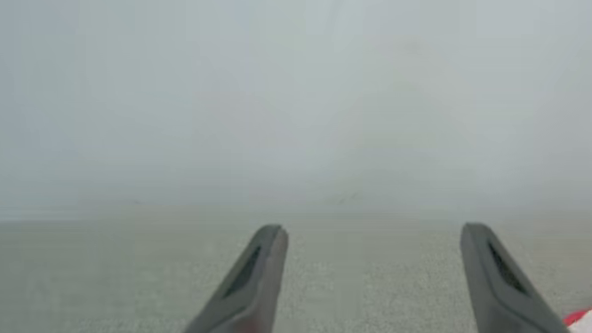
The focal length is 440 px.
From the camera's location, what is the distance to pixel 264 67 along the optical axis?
455 mm

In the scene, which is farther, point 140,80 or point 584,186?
point 584,186

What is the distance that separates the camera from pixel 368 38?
441 millimetres

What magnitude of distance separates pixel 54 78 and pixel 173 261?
9.66 inches

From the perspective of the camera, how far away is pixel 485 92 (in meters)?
0.478

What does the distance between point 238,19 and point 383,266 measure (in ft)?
0.884

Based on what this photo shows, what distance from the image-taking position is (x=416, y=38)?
44.2cm

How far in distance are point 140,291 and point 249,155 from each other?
234mm

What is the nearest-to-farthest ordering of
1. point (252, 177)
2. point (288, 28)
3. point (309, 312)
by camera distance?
point (309, 312) → point (288, 28) → point (252, 177)

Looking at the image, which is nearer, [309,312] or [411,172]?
[309,312]

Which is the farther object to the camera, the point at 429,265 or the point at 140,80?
the point at 140,80

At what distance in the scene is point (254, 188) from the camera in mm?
540

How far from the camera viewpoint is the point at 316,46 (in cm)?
44.4

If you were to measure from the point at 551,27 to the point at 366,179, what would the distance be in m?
0.273

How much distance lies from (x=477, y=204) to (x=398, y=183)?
12.2 cm

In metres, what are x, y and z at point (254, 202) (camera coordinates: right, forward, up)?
(-0.050, 0.551, -0.045)

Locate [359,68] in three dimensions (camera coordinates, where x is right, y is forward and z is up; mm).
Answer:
(68, 458, 104)

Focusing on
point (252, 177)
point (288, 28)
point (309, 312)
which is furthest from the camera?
point (252, 177)

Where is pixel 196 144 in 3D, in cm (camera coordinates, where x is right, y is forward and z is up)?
(-10.9, 50.3, 2.4)

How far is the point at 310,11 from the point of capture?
0.425 m

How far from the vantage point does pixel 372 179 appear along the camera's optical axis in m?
0.538

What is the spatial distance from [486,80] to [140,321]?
1.351ft

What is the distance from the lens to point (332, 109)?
0.483m
